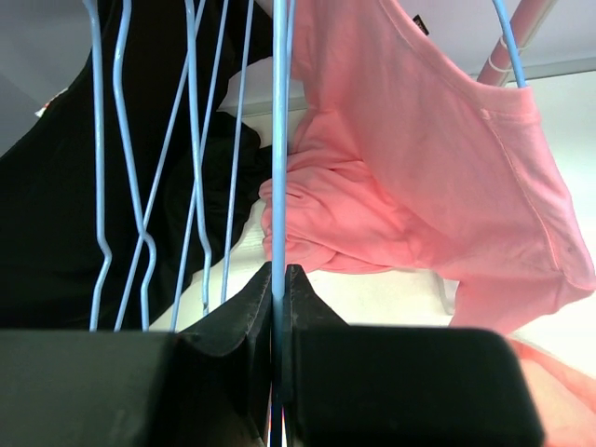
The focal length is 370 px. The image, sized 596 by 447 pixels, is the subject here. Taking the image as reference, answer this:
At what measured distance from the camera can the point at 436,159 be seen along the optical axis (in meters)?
0.306

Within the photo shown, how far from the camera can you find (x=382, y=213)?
19.88 inches

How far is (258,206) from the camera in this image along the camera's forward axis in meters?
0.540

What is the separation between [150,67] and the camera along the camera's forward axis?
33.8 cm

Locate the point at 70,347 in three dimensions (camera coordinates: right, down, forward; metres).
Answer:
(-0.021, 0.011, 0.033)

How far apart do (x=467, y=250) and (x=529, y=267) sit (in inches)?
3.57

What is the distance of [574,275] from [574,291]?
12mm

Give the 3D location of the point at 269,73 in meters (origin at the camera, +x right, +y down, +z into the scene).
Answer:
(-0.037, -0.231, 0.537)

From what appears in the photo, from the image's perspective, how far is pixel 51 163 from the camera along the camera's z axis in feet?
0.871

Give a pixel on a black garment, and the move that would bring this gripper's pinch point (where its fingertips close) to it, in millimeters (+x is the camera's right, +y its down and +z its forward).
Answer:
(56, 214), offset (-185, -28, 138)

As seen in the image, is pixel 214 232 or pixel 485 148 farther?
pixel 214 232

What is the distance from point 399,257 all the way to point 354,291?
7.6 centimetres

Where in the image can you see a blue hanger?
(277, 140)

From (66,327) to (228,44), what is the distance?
0.366 metres

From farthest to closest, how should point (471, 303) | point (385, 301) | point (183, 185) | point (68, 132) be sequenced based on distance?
point (183, 185) → point (385, 301) → point (471, 303) → point (68, 132)

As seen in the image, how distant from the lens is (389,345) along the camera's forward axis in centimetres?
3.4

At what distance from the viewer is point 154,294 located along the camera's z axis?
0.503 m

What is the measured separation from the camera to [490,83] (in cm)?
30.3

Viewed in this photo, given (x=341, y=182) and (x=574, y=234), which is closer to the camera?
(x=574, y=234)
